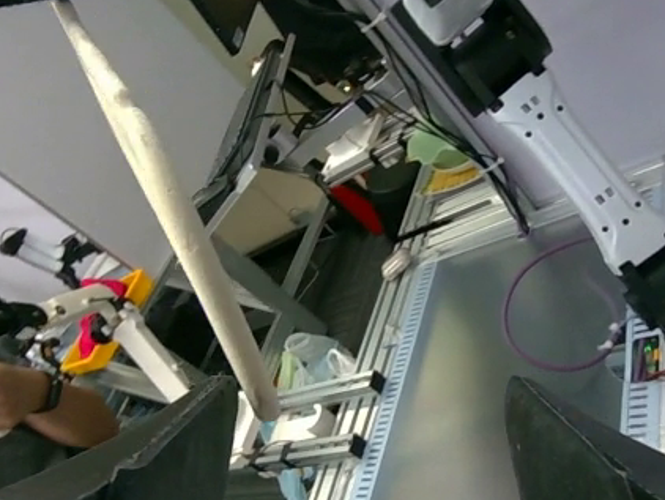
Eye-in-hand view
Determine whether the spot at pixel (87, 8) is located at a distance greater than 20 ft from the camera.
No
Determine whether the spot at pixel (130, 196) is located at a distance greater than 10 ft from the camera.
No
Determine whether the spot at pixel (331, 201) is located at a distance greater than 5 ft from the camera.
Yes
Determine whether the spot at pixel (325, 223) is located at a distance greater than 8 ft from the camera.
Yes
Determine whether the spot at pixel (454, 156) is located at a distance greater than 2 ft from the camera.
Yes
